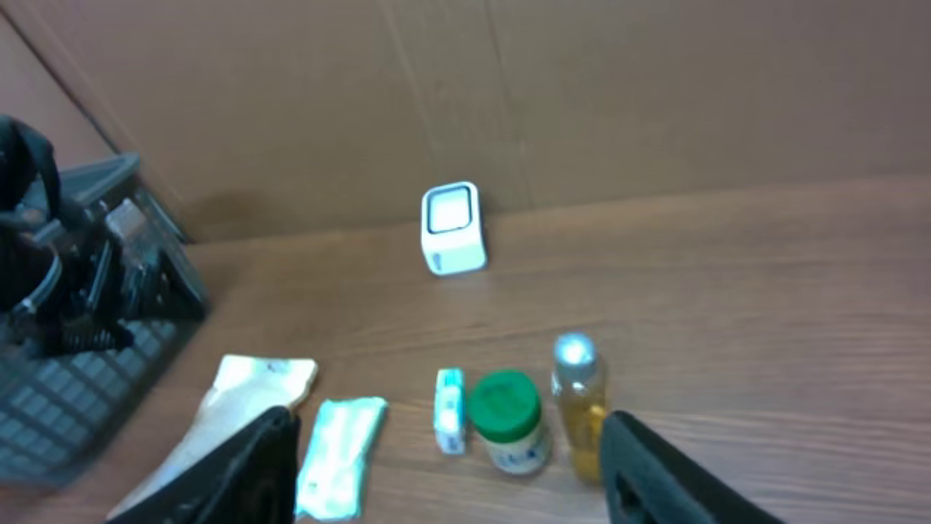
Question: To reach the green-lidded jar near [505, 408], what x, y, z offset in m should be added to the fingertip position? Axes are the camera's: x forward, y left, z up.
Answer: (0.330, -0.040, -0.099)

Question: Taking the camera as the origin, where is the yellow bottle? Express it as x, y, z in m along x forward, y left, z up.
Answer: (0.350, -0.088, -0.084)

